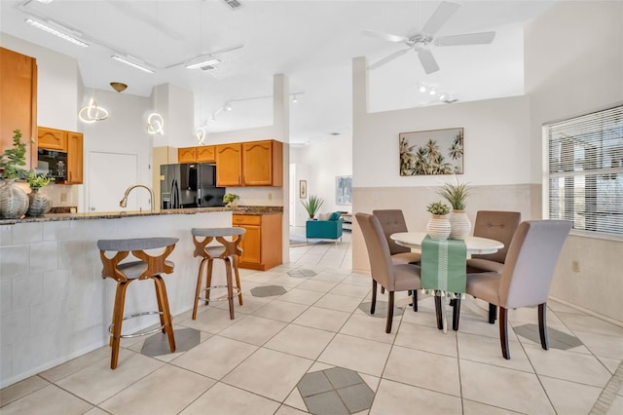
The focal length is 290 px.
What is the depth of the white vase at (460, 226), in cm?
261.1
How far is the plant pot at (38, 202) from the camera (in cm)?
184.7
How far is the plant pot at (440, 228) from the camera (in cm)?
256.4
